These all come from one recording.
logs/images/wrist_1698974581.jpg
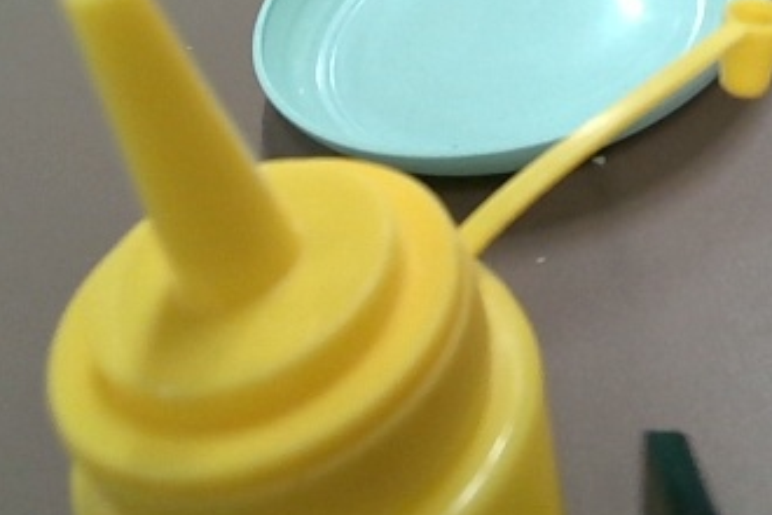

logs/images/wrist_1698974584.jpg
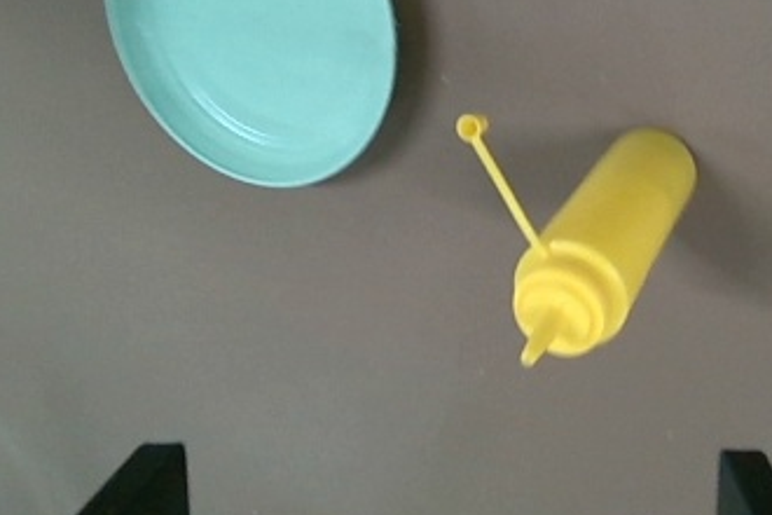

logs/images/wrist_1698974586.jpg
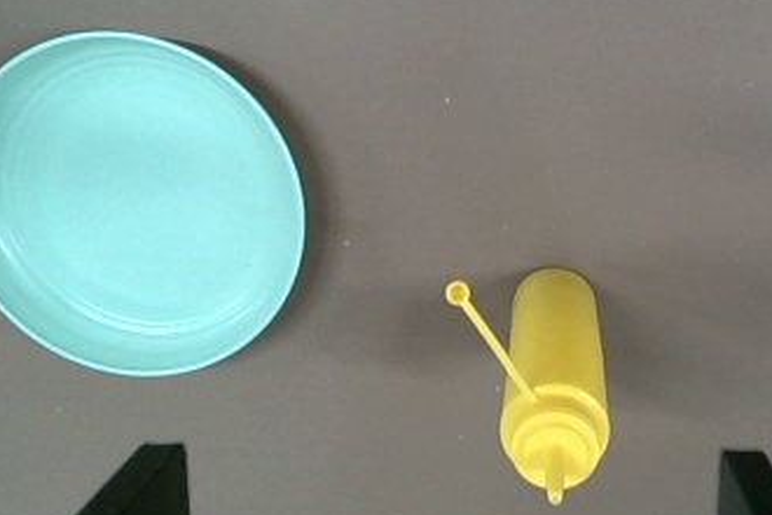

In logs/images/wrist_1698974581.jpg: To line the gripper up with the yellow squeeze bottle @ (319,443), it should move 1 cm to the left and 5 cm up.
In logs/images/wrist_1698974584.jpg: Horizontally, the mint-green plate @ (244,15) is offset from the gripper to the left.
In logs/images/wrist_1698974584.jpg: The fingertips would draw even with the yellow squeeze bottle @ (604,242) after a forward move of 20 cm.
